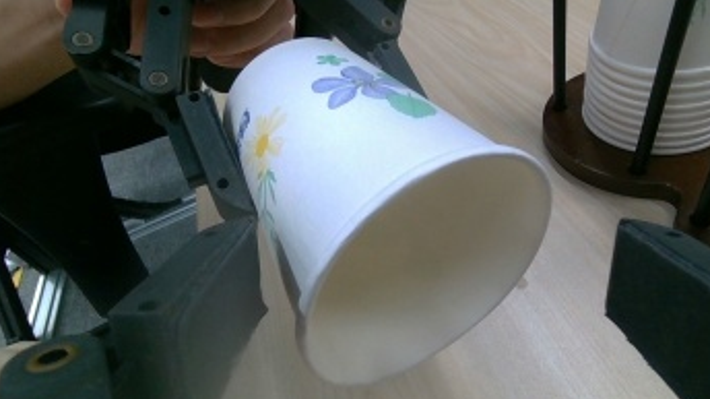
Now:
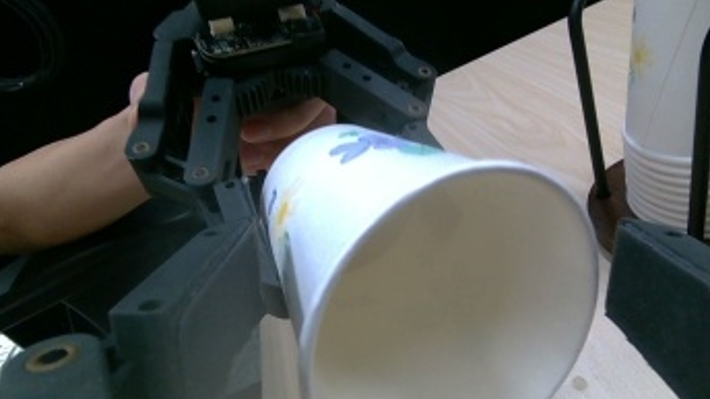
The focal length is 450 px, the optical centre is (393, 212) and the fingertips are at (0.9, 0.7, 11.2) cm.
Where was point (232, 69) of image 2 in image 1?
out of view
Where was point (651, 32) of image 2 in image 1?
out of view
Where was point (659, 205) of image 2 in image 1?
[613, 118]
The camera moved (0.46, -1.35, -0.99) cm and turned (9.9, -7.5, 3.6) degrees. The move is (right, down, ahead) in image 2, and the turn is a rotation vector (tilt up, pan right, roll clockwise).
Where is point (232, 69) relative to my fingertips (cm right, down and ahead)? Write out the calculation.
In image 1: out of view, so can't triangulate
Depth ≈ 16.8 cm
Right of the camera = (x − centre x) × depth ÷ focal length = (232 − 393) × 16.8 ÷ 450 = -6.0 cm
Down from the camera = (y − centre y) × depth ÷ focal length = (69 − 212) × 16.8 ÷ 450 = -5.3 cm
Offset = (right, down, depth) − fingertips = (-6.0, -5.3, 16.8) − (0.9, 0.7, 11.2) = (-6.9, -6.0, 5.6) cm
Would closing now pinch that exact spot? no
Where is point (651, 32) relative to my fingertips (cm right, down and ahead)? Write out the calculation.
In image 1: out of view, so can't triangulate
Depth ≈ 18.4 cm
Right of the camera = (x − centre x) × depth ÷ focal length = (651 − 393) × 18.4 ÷ 450 = 10.5 cm
Down from the camera = (y − centre y) × depth ÷ focal length = (32 − 212) × 18.4 ÷ 450 = -7.4 cm
Offset = (right, down, depth) − fingertips = (10.5, -7.4, 18.4) − (0.9, 0.7, 11.2) = (9.6, -8.1, 7.2) cm
Would closing now pinch that exact spot? no
